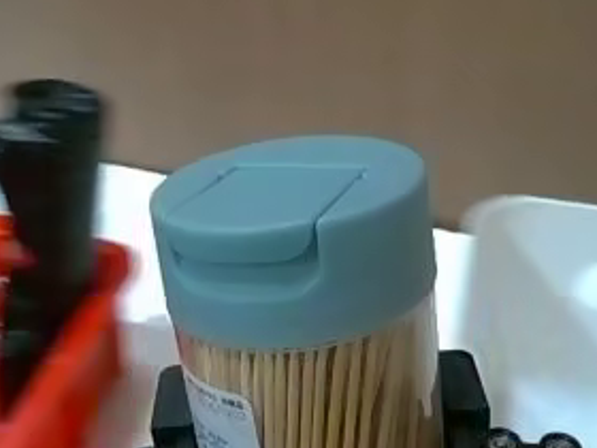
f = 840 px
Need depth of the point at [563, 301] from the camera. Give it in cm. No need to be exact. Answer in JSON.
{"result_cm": 42}
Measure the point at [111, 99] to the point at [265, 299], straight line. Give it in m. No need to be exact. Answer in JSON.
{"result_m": 0.48}
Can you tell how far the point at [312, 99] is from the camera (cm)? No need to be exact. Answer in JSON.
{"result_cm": 53}
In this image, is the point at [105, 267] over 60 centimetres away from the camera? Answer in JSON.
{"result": false}
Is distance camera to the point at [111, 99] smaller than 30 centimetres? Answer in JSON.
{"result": false}
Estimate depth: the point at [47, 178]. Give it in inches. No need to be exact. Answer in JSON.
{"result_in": 14}
